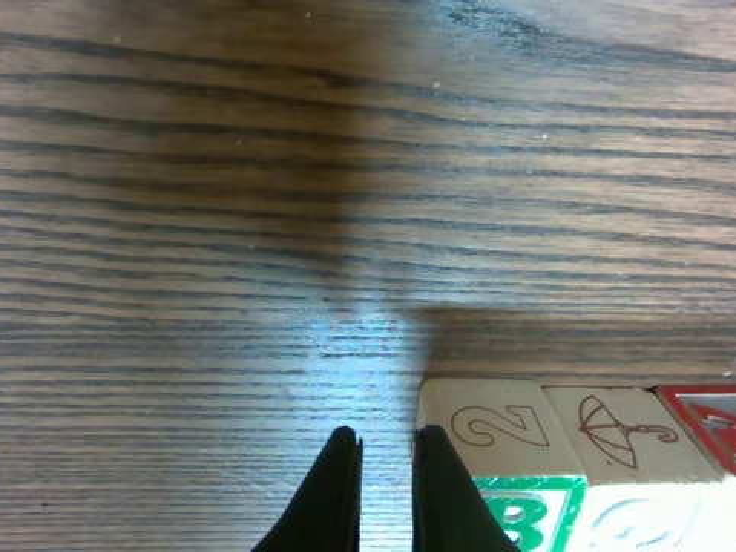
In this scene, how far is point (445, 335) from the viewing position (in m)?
0.12

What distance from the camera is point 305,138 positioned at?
0.10m

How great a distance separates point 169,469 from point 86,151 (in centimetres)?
8.4

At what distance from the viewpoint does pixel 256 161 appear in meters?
0.10

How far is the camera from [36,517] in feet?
0.46

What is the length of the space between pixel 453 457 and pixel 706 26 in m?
0.09

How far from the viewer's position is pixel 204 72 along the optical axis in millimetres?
89

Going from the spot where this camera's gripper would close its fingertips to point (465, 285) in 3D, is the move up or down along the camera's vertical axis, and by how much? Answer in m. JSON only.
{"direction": "up", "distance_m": 0.032}

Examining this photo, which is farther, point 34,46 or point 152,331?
point 152,331

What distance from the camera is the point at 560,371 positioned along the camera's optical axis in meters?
0.12

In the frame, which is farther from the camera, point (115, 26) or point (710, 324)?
point (710, 324)

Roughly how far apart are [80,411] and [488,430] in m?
0.10

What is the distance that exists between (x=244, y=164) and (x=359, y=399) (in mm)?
63

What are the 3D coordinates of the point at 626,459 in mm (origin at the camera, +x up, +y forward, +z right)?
(-39, 103, 54)

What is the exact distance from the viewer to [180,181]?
3.85 inches

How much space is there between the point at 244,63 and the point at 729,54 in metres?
0.09

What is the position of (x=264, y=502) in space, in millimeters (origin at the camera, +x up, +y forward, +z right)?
(-63, 139, -29)

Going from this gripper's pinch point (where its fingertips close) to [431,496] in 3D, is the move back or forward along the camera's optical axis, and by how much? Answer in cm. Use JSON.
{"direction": "back", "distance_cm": 2.8}

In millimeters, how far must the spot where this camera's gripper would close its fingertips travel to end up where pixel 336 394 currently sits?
30

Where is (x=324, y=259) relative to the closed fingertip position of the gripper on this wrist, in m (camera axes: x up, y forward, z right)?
(0.037, 0.011, -0.011)

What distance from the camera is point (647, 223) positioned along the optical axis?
0.10m

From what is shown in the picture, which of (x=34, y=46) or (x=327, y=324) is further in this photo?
(x=327, y=324)

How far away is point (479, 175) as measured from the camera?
0.10 meters

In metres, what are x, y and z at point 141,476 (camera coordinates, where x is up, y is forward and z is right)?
(-0.053, 0.133, -0.060)

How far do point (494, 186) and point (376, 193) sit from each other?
2.4cm
